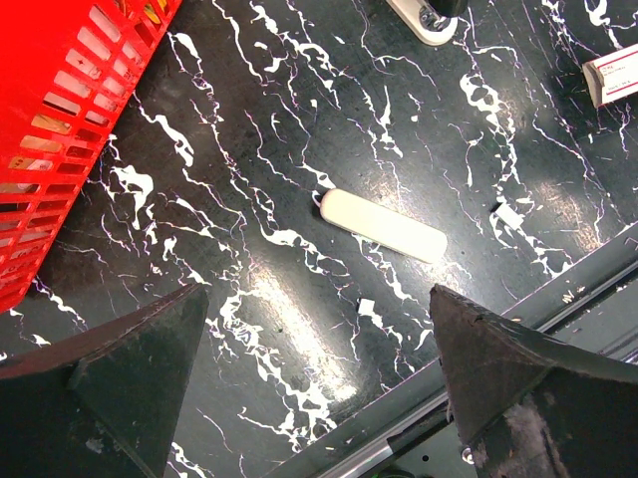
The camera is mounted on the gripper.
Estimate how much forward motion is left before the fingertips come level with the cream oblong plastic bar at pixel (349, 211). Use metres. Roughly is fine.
0.14 metres
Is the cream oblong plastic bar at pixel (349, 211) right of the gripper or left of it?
right
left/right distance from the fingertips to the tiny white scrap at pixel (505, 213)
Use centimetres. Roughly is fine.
17 centimetres right
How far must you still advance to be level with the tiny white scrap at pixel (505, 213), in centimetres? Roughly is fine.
17 centimetres
